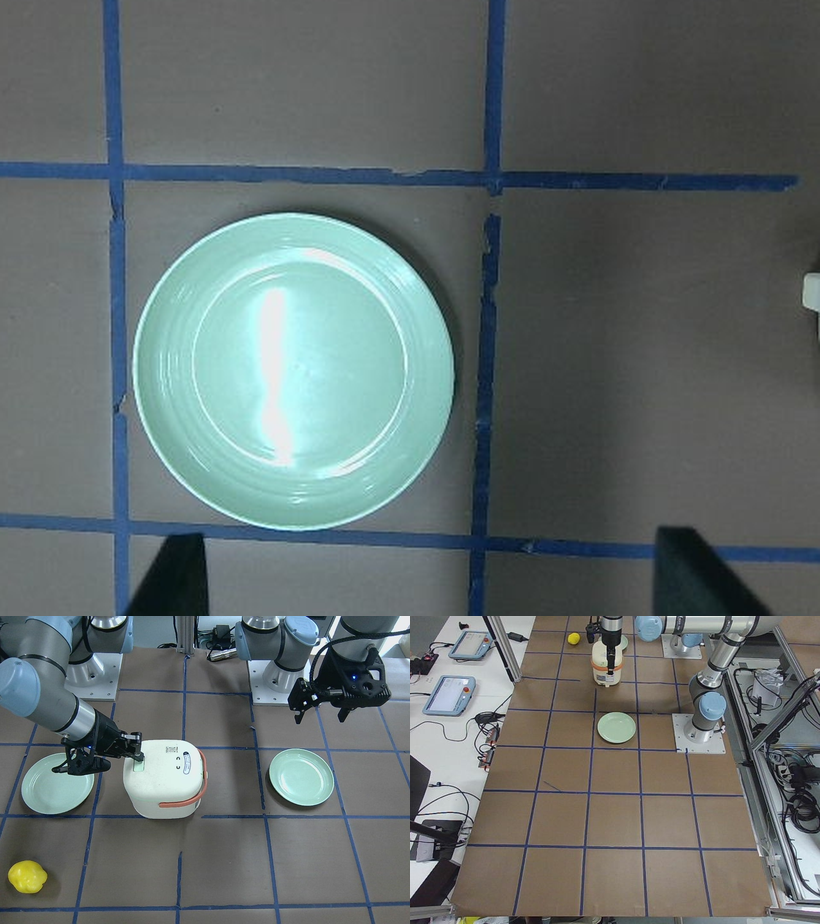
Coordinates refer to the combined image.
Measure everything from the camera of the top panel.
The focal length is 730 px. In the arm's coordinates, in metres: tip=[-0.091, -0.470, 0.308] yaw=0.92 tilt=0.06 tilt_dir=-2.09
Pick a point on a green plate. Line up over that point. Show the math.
Green plate: pixel (294, 370)
Going straight down, the gripper lands at: (416, 320)
Offset right in the picture ≈ -0.079 m
Offset up in the picture ≈ -0.035 m
Picture right, in the arm's axes = (cos(yaw), sin(yaw)) = (cos(0.92), sin(0.92)) = (0.606, 0.796)
Picture up, in the arm's axes = (-sin(yaw), cos(yaw)) = (-0.796, 0.606)
Move = offset right × picture right + offset up × picture up = -0.079 × (0.606, 0.796) + (-0.035) × (-0.796, 0.606) = (-0.020, -0.084) m
Goal = tip + move = (-0.091, -0.470) + (-0.020, -0.084) = (-0.111, -0.554) m
Length of the move = √((-0.020)² + (-0.084)²) = 0.086 m
Lined up to begin with (within 0.02 m)? 0.086 ≥ 0.02, so no
